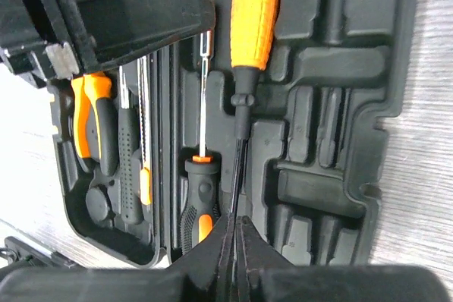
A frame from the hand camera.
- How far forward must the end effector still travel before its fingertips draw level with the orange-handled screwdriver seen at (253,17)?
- Around 3.7 in
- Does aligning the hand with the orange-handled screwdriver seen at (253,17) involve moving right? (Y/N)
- Y
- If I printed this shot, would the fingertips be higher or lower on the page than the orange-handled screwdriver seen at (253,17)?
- Lower
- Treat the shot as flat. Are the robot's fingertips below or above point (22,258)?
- Above
